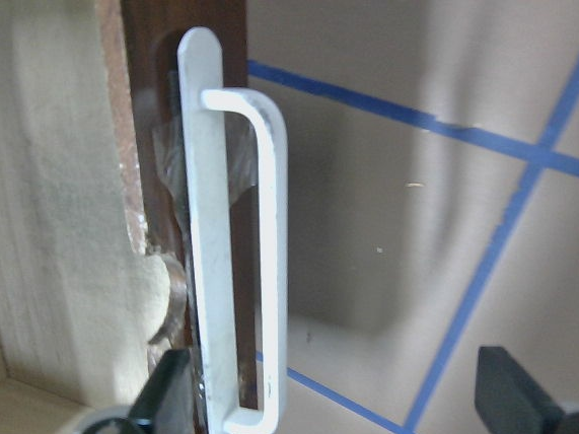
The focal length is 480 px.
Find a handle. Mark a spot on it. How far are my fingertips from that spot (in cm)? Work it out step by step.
Where the fingertips would meet: at (331, 357), depth ≈ 15.9 cm
Handle: at (205, 98), depth ≈ 17.0 cm
Ahead = object depth − fingertip depth = 17.0 − 15.9 = 1.1 cm
Right of the fingertips ≈ -4.4 cm
Down from the fingertips ≈ -9.0 cm
Distance = √(ahead² + right² + down²) = √(1.1² + (-4.4)² + (-9.0)²) = 10.1 cm
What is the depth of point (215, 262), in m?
0.193
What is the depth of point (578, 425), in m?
0.098
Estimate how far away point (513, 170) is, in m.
0.277
